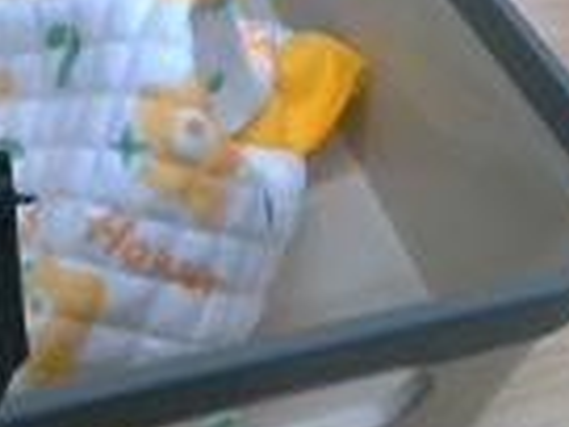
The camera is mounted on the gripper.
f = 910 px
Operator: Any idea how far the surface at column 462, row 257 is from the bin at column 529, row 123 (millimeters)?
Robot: Around 48 mm.
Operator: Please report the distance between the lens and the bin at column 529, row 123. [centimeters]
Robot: Around 21.1 cm.
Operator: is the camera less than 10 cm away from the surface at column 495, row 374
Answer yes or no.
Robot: No.
